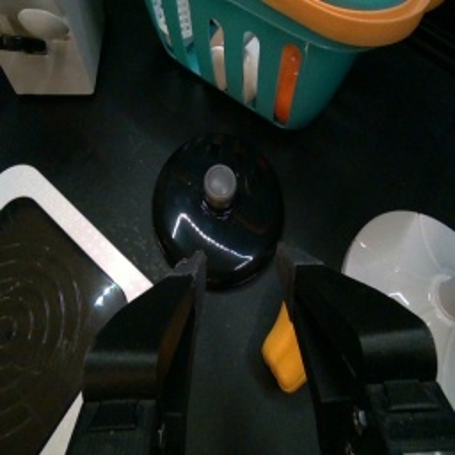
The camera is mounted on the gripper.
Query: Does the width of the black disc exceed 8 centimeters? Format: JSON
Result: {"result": true}
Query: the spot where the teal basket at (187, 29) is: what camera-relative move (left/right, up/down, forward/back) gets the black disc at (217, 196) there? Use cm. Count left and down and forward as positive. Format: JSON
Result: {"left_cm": 2.9, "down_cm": -11.9, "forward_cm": 3.3}
